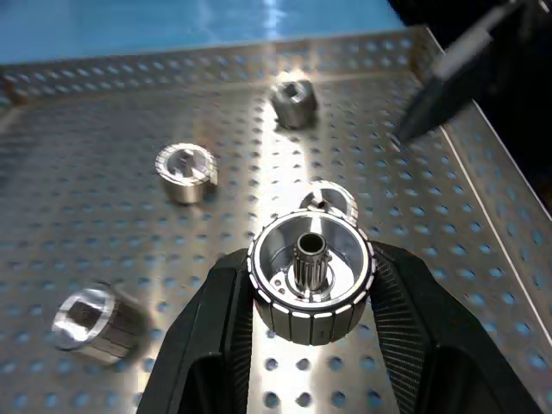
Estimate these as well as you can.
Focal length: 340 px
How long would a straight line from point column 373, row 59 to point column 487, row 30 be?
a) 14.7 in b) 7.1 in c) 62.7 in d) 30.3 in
b

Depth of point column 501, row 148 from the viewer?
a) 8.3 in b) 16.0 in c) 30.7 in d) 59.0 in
a

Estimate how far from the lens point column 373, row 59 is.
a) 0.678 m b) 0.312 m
b

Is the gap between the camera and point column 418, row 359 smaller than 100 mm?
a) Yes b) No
a

